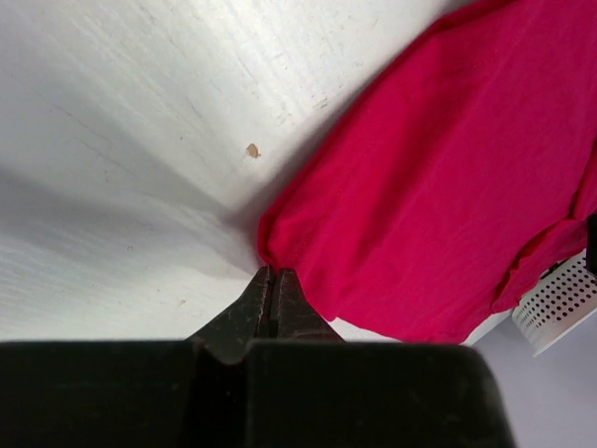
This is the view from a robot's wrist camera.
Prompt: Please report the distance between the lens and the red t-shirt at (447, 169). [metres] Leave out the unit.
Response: 0.209

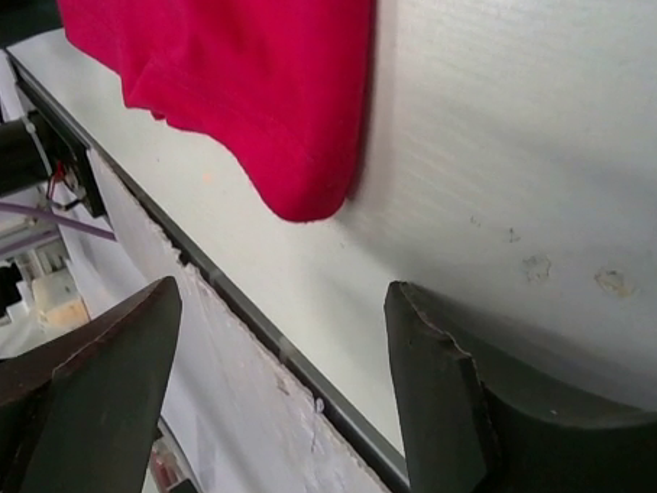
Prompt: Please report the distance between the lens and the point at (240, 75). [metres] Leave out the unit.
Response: 0.151

